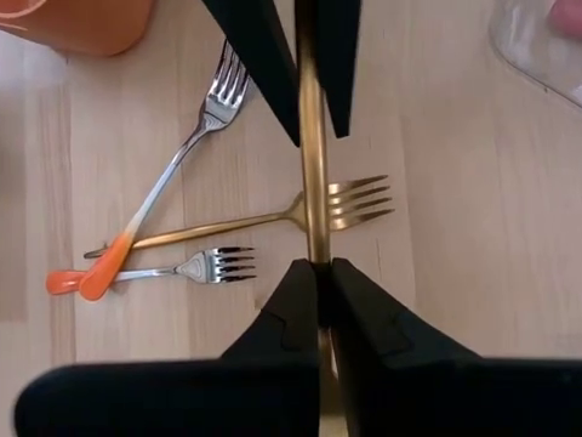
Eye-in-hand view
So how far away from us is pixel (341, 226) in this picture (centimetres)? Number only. 22.5
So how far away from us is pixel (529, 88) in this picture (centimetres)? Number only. 20.6
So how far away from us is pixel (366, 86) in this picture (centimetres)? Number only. 22.9
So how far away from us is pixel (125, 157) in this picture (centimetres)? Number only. 27.3
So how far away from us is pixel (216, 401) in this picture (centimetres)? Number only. 3.5
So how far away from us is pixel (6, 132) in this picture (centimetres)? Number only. 30.9
